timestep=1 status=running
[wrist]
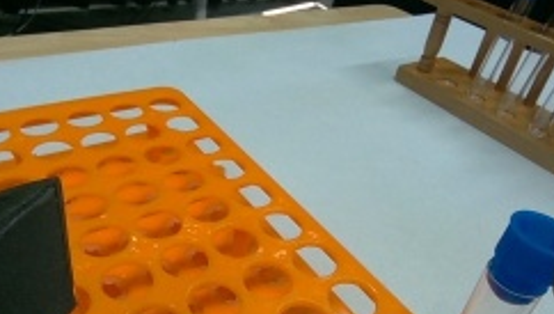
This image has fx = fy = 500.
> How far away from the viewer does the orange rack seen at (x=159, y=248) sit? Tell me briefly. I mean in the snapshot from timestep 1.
Roughly 186 mm from the viewpoint.
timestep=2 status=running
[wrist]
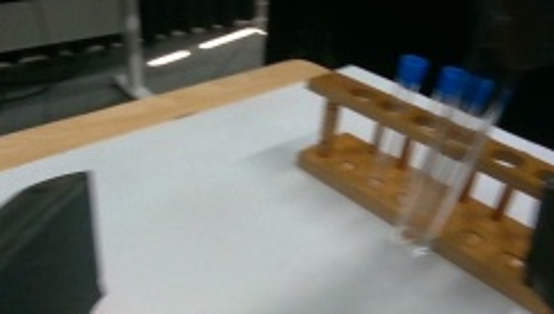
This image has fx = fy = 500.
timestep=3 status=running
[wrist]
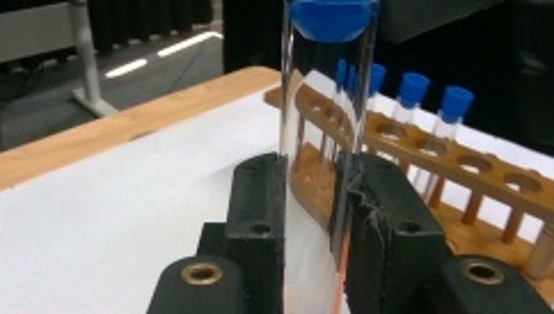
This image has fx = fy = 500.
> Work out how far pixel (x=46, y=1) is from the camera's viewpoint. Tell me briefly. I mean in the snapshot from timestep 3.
Somewhere near 2034 mm.
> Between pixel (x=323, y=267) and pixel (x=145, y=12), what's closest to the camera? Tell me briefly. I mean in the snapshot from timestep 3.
It's pixel (x=323, y=267).
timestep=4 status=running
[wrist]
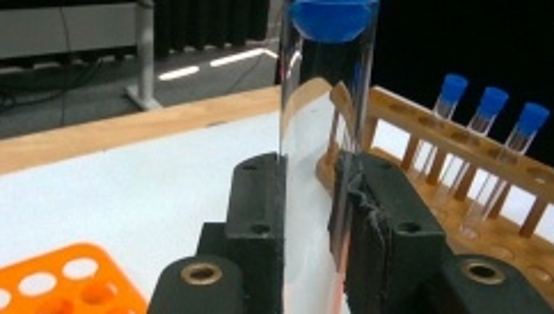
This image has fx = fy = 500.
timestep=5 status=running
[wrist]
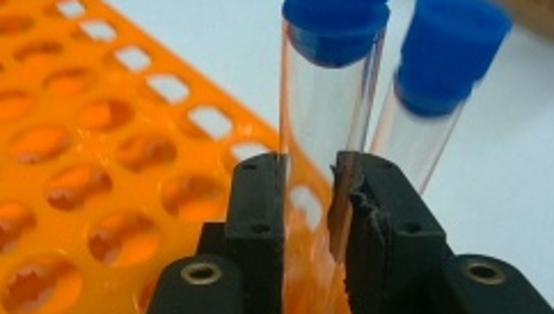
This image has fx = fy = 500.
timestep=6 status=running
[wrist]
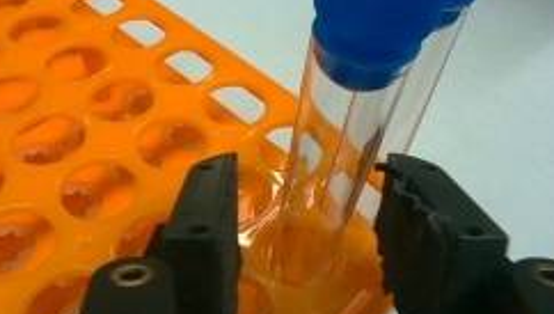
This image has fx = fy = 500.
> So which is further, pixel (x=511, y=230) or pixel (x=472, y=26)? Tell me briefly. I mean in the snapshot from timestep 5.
I'd go with pixel (x=511, y=230).
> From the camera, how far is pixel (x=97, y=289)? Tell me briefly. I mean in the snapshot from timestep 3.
Around 322 mm.
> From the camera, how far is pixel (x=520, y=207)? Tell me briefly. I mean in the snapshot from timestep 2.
Roughly 428 mm.
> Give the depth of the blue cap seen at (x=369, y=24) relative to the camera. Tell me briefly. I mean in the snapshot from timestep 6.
Looks like 58 mm.
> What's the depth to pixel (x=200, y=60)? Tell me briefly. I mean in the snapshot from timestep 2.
Close to 2330 mm.
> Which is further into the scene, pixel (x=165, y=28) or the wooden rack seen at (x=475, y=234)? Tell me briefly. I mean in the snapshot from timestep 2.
That would be pixel (x=165, y=28).
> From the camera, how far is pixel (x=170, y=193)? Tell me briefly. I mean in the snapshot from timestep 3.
420 mm, roughly.
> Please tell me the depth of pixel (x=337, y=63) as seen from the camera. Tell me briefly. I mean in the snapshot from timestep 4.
Depth: 66 mm.
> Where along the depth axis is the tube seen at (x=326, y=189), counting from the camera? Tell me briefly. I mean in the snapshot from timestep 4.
Somewhere near 76 mm.
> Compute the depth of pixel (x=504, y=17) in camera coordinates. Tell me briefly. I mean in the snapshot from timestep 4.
1067 mm from the camera.
